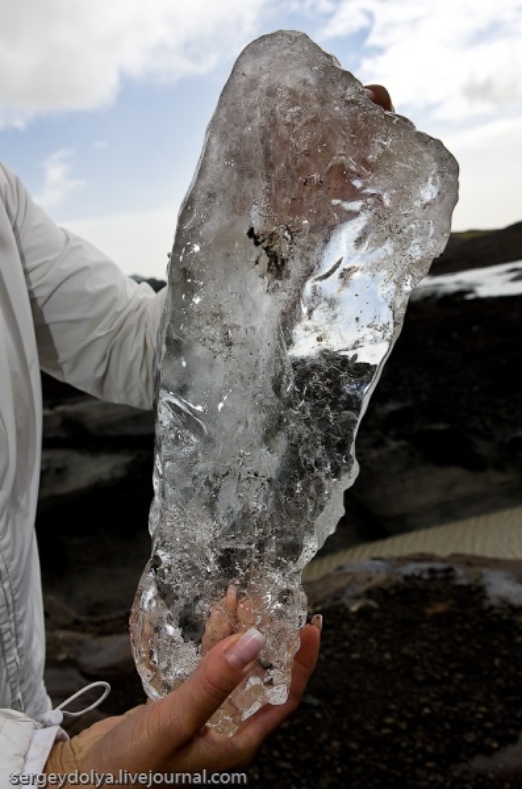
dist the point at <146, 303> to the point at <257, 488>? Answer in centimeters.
Somewhere around 25.2 centimetres.

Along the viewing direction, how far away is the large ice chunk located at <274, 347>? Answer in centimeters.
Around 73.9 centimetres.

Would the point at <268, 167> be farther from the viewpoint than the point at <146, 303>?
no

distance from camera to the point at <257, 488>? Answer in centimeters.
I'd estimate 74.0 centimetres.

